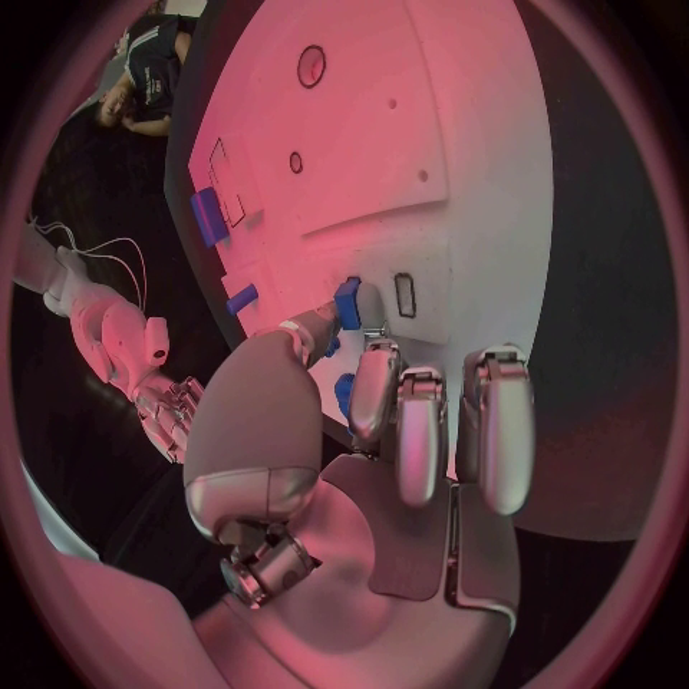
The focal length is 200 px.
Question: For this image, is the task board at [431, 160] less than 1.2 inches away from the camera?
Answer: no

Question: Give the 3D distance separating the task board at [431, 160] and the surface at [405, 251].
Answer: 1.7 inches

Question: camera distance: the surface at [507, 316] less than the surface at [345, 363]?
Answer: yes

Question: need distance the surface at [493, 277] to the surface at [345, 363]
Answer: 6.2 inches

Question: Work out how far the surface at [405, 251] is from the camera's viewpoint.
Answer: 4.1 inches

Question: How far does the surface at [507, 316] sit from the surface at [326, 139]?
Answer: 5.3 inches

